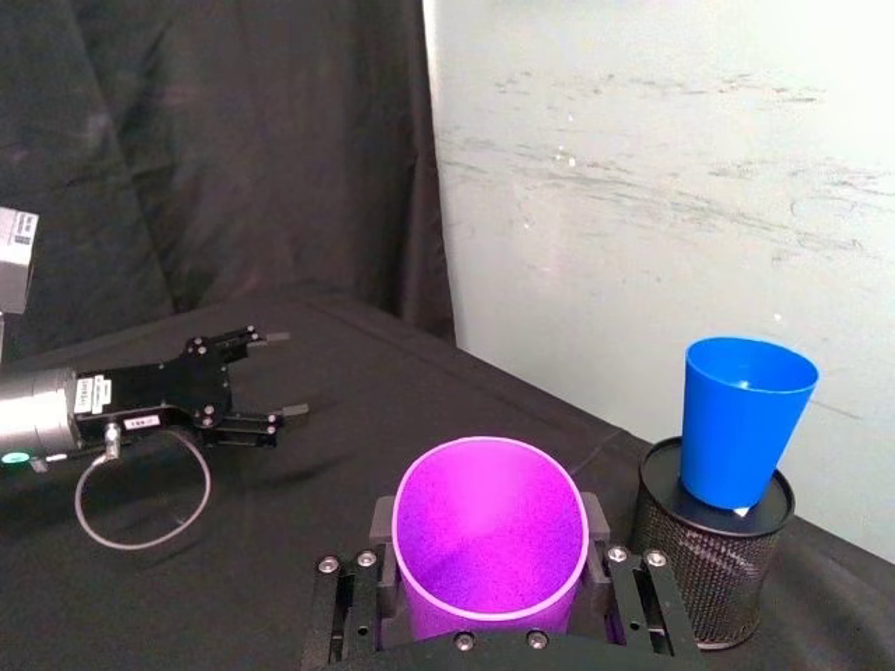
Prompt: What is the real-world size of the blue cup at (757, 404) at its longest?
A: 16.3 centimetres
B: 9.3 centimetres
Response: B

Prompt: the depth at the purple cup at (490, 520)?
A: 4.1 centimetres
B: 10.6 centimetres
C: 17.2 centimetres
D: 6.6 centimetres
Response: C

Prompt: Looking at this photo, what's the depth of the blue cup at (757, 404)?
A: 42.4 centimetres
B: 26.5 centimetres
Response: B

